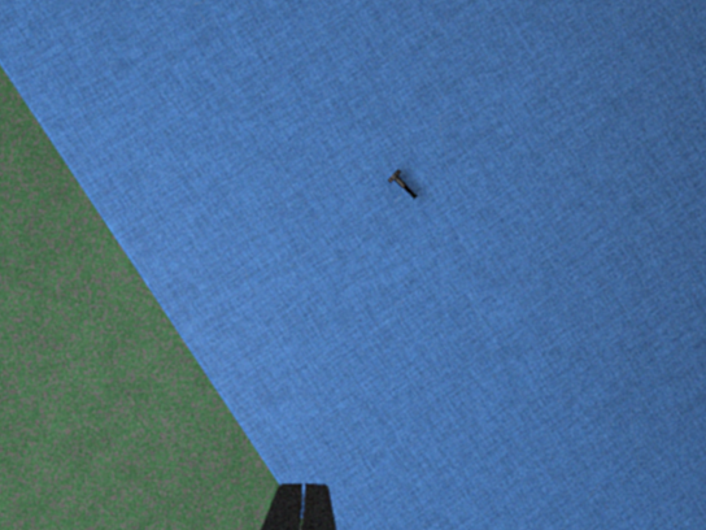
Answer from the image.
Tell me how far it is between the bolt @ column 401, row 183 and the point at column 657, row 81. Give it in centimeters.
About 18.6 centimetres.

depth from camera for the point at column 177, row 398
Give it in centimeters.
About 115.8 centimetres.

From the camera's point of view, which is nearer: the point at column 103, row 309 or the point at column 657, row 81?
The point at column 657, row 81.

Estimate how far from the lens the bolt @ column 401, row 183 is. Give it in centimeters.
About 34.9 centimetres.

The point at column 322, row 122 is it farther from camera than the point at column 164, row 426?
No.

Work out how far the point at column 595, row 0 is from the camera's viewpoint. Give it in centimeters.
About 37.9 centimetres.

